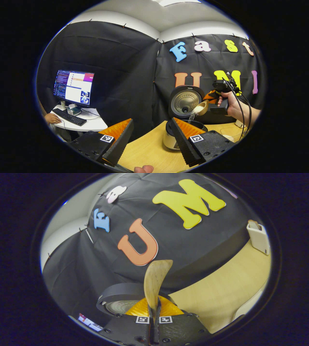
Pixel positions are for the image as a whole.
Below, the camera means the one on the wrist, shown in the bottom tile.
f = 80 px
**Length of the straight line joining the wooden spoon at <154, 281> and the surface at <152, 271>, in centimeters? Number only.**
1.4

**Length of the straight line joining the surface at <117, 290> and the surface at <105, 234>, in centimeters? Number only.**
74.0

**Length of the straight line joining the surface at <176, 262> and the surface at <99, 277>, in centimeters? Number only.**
75.0

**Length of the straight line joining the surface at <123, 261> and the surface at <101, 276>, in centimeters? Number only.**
32.6

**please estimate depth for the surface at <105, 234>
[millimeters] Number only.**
610

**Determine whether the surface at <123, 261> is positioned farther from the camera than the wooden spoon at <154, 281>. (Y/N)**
Y

